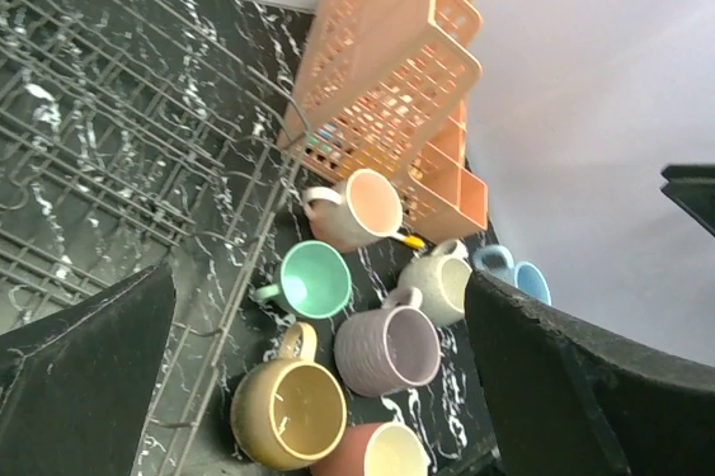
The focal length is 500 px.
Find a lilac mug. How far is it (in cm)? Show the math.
Pixel: (375, 364)
Endpoints: (336, 365), (435, 327)
Apparent size = sqrt((435 - 336)**2 + (365 - 327)**2) = 106 px
Physical size ~ 12.6 cm
Distance = focal length * physical size / apparent size = 500 * 12.6 / 106 = 59.4 cm
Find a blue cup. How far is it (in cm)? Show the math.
Pixel: (522, 276)
Endpoints: (476, 251), (548, 287)
Apparent size = sqrt((548 - 476)**2 + (287 - 251)**2) = 80 px
Physical size ~ 12.0 cm
Distance = focal length * physical size / apparent size = 500 * 12.0 / 80 = 75.0 cm
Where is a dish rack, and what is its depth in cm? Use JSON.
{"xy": [79, 156], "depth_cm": 49.4}
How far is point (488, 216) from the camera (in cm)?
91.9
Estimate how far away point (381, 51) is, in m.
0.521
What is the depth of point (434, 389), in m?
0.682
